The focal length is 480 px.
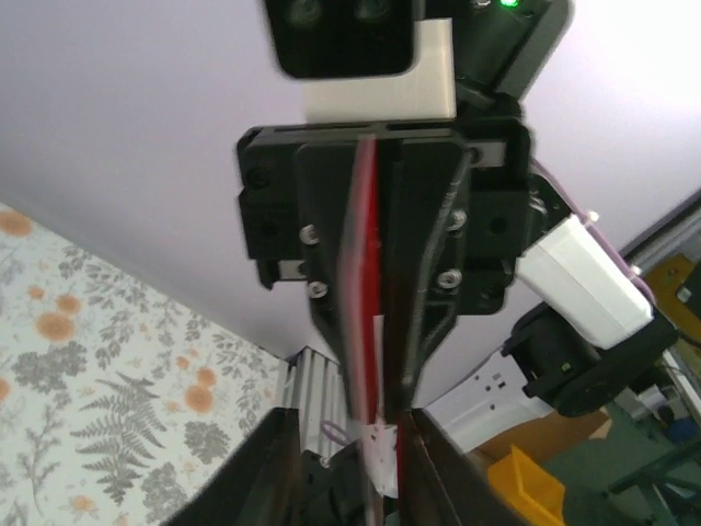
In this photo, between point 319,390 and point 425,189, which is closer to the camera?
point 425,189

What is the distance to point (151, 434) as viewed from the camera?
54.2cm

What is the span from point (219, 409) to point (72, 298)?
0.238 metres

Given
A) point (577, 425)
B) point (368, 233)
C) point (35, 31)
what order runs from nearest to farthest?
point (368, 233) < point (35, 31) < point (577, 425)

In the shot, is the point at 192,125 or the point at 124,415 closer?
the point at 124,415

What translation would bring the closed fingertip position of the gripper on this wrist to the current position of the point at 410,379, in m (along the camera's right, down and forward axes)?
(0.013, -0.010, 0.005)

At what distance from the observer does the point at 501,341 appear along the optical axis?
84.2cm

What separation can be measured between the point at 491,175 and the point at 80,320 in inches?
22.84

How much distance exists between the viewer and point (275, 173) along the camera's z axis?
0.155m

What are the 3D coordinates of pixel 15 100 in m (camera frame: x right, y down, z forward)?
(-0.451, -0.219, 0.622)

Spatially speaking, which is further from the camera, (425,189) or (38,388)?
(38,388)

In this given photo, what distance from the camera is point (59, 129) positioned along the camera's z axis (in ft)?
2.106

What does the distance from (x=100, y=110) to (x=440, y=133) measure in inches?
24.96

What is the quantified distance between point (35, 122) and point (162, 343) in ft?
1.153

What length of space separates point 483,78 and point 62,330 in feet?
1.833

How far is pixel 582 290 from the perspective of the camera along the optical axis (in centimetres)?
34.4

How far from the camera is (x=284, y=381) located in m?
0.772

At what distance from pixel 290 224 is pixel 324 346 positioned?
2.297ft

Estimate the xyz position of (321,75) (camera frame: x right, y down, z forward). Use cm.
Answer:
(-0.9, -5.5, 13.8)

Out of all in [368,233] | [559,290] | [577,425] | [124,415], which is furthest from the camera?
[577,425]

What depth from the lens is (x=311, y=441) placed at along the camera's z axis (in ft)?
2.288

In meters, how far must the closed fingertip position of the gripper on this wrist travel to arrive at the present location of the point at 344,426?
0.709

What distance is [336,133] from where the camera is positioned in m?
0.149

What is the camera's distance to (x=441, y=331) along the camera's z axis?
0.147 metres

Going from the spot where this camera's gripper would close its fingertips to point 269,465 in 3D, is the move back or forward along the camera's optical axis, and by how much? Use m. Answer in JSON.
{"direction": "back", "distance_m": 0.017}

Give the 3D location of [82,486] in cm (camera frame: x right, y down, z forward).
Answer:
(-26.3, 21.9, 45.7)

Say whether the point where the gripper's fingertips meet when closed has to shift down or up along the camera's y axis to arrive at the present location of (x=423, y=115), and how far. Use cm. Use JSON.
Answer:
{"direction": "up", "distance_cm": 8.1}
